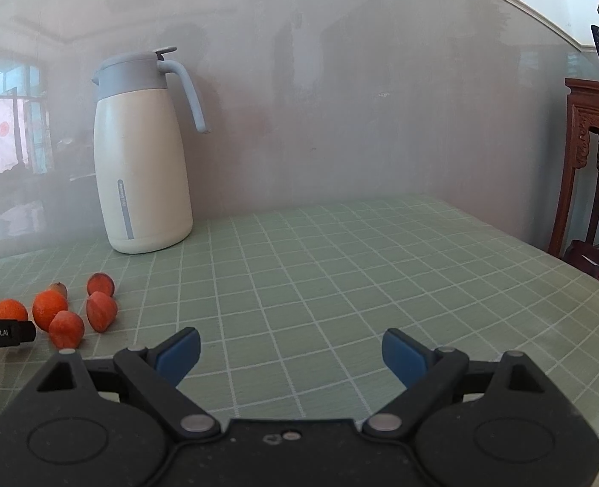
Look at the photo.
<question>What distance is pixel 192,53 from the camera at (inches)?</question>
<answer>The depth is 16.6 inches.</answer>
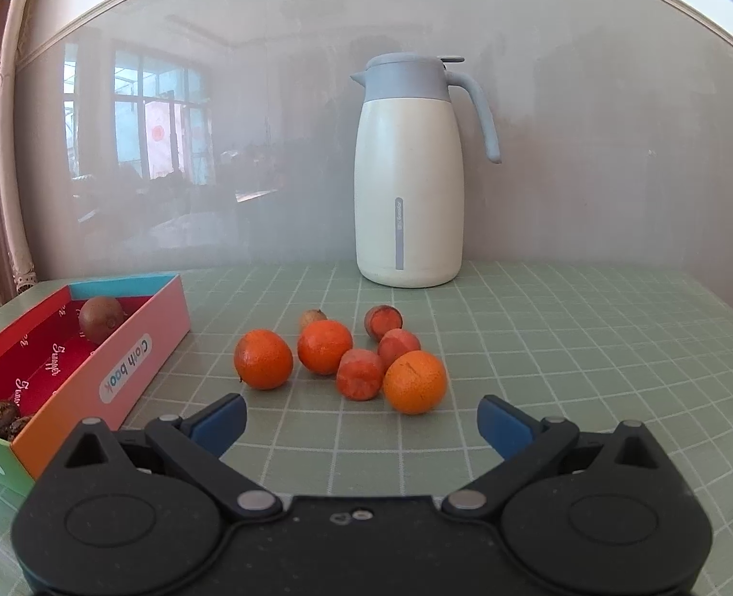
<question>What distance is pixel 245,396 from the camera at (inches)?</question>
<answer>The depth is 9.3 inches.</answer>
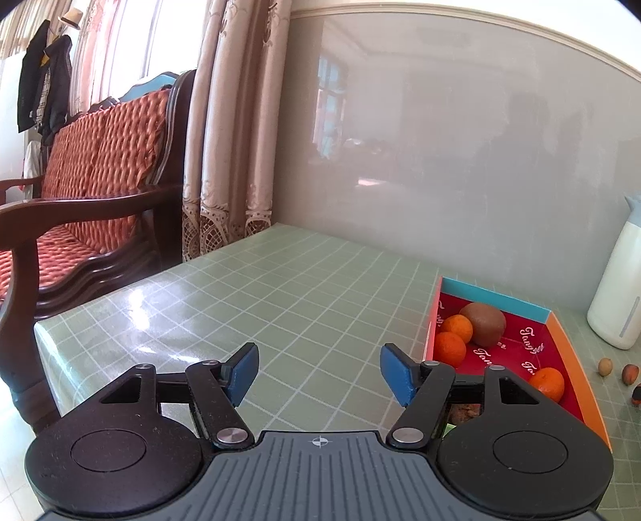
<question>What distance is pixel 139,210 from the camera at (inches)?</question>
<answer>The depth is 22.8 inches.</answer>
